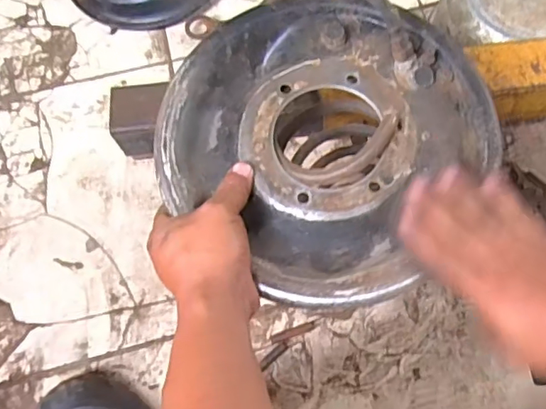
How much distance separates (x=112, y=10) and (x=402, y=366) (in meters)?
0.652

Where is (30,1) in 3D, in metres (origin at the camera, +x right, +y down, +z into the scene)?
(-0.369, -0.315, 0.878)

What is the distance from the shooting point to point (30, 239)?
29.50 inches

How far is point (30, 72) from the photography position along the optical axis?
2.756 ft

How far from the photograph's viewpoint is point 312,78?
17.89 inches

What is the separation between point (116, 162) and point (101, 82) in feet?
0.452

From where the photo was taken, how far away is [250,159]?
1.433 ft

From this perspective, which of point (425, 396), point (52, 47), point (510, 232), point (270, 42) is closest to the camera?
point (510, 232)

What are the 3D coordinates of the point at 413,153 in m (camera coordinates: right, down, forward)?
(0.114, -0.041, 0.425)

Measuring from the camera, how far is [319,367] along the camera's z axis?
2.173ft

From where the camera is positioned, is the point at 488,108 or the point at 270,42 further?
the point at 270,42

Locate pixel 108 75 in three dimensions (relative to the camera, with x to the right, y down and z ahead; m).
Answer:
(-0.241, -0.192, 0.835)

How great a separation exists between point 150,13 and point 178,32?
47 mm

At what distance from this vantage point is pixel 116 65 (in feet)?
2.747

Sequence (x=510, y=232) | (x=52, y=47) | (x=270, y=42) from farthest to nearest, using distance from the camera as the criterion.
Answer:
(x=52, y=47) > (x=270, y=42) > (x=510, y=232)

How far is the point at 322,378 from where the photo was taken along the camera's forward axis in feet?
2.156

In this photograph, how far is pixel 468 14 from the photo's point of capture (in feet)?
2.227

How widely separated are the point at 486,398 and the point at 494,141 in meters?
0.366

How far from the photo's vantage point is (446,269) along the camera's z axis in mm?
373

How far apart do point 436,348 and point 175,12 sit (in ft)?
1.994

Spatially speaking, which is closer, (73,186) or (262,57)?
(262,57)

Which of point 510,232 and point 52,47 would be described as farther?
point 52,47

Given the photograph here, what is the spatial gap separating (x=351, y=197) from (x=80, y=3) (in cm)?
64.3
